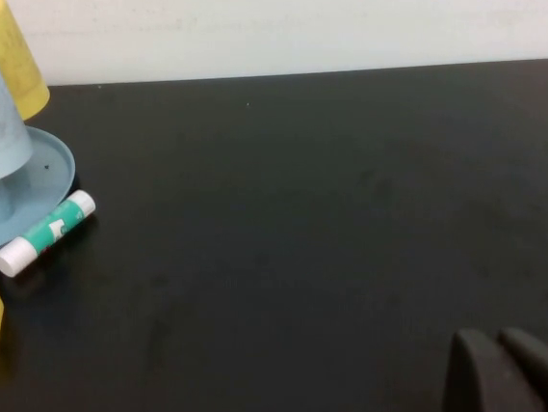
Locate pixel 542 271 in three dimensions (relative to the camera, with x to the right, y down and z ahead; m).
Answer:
(0.166, 0.041, 0.370)

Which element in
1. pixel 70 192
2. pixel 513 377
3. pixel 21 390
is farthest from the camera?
pixel 70 192

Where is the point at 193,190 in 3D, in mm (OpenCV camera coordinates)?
(-60, -11, 426)

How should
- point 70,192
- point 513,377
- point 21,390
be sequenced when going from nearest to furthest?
point 513,377
point 21,390
point 70,192

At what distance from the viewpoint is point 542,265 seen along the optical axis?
1.224 ft

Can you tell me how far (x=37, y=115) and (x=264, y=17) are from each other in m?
0.217

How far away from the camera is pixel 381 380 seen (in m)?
0.311

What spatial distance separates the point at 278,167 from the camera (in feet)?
1.468

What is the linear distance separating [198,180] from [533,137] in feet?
0.883

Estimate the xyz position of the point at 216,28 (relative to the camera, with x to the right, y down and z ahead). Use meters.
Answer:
(-0.052, -0.160, 0.527)

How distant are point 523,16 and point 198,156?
332 millimetres

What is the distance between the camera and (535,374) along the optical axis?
0.095m

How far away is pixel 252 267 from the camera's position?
370 mm

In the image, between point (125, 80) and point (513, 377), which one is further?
point (125, 80)

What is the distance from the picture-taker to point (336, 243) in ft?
1.269

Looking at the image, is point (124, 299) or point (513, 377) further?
point (124, 299)

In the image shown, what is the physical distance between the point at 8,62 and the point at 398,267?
288 millimetres

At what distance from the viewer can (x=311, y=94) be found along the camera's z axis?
52.8cm

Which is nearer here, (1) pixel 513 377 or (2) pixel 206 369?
(1) pixel 513 377

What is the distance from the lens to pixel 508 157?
45.7cm

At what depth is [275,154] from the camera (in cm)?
45.9

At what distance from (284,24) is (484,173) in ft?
0.727

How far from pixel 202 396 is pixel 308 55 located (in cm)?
35.5
